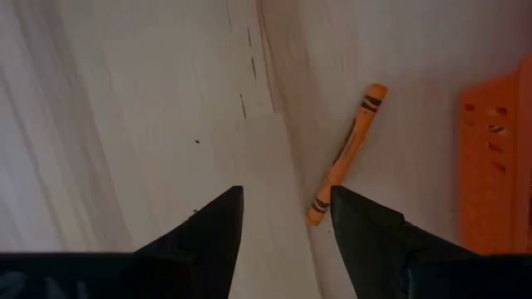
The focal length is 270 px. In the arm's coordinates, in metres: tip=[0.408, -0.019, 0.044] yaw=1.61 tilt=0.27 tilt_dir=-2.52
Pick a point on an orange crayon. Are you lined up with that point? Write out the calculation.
Orange crayon: pixel (344, 155)
Spot straight below the gripper: (297, 176)
Gap right in the picture ≈ 0.024 m
Gap up in the picture ≈ 0.012 m
Picture right, in the arm's axes = (cos(yaw), sin(yaw)) = (cos(1.61), sin(1.61)) = (-0.039, 0.999)
Picture up, in the arm's axes = (-sin(yaw), cos(yaw)) = (-0.999, -0.039)
Move = gap right × picture right + gap up × picture up = 0.024 × (-0.039, 0.999) + 0.012 × (-0.999, -0.039) = (-0.013, 0.024) m
Target = tip + move = (0.408, -0.019) + (-0.013, 0.024) = (0.395, 0.005) m
Distance to move = √((-0.013)² + 0.024²) = 0.027 m
Lined up (within 0.02 m)? 0.027 ≥ 0.02, so no
